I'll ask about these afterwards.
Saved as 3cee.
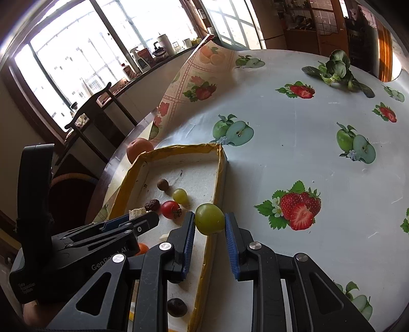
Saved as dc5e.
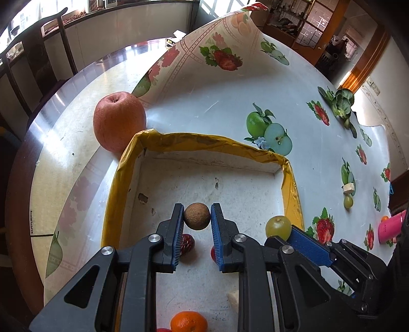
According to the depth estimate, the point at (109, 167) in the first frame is 53.4 cm from the camera.
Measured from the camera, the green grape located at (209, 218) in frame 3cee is 11.3 cm away.
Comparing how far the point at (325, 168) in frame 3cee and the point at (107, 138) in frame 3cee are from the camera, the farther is the point at (107, 138) in frame 3cee.
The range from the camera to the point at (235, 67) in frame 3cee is 38.8 cm.
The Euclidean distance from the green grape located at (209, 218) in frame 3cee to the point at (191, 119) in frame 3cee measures 32.3 cm.
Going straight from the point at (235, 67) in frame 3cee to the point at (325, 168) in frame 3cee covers 38.4 cm.
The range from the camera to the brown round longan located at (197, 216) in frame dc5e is 11.1 cm.
